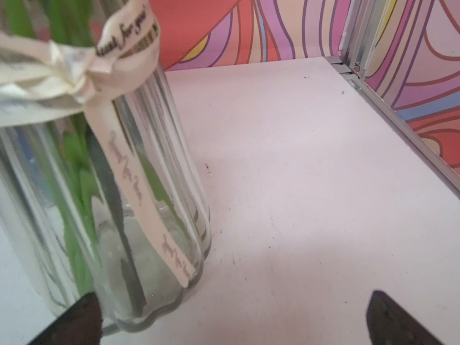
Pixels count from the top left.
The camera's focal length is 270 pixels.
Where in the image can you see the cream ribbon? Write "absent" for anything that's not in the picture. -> (129, 160)
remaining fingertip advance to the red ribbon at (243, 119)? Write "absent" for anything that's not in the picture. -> absent
